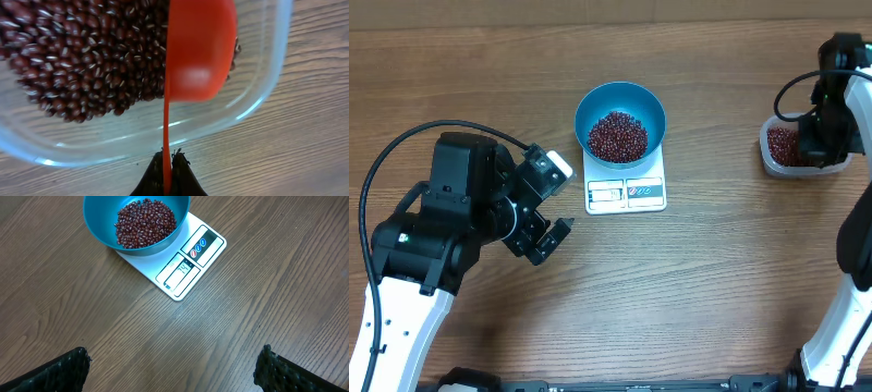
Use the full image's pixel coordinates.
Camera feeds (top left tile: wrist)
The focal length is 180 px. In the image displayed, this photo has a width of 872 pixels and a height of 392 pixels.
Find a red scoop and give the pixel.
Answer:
(199, 49)

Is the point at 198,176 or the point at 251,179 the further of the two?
the point at 251,179

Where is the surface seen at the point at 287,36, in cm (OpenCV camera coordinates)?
(11.2, -5.9, 17.0)

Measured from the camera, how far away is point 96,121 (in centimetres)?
17.8

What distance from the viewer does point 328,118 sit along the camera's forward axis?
9.43 inches

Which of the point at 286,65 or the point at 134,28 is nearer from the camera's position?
the point at 134,28

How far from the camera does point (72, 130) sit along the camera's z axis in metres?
0.179

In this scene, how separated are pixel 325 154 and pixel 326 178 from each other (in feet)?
0.244

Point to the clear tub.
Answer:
[262,82]

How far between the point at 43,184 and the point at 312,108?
344 millimetres

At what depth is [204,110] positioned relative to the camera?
0.196 meters

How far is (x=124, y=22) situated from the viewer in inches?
4.39

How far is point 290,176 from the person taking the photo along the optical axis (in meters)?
0.295

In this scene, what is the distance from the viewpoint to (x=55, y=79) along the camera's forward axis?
107mm

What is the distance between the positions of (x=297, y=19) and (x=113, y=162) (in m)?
0.244

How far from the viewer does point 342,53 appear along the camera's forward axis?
19.2cm

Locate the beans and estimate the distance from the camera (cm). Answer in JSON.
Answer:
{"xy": [82, 54], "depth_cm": 10.8}

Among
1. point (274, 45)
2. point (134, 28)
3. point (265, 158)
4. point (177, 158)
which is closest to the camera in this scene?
point (177, 158)

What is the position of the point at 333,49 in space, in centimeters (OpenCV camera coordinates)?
(17.2, -5.1, 18.7)

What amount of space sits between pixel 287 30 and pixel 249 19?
0.042 meters
